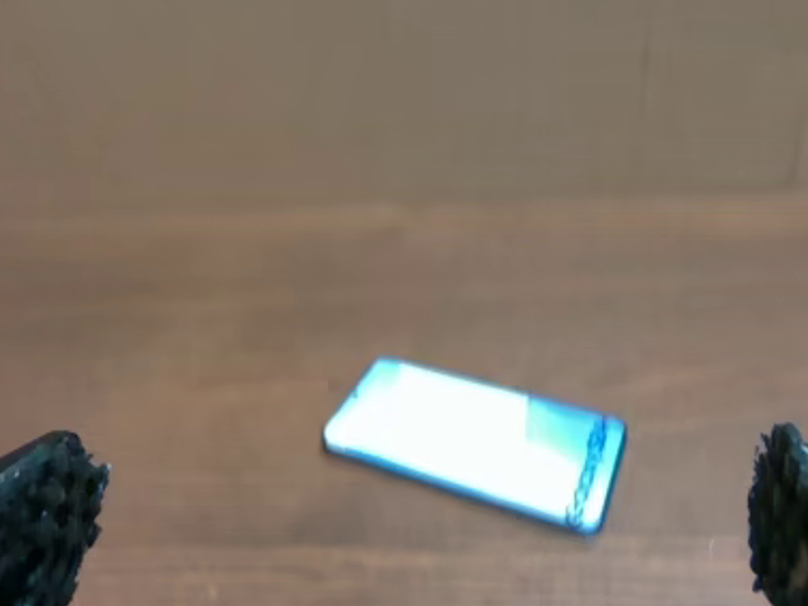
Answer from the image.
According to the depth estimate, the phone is 380 mm from the camera.
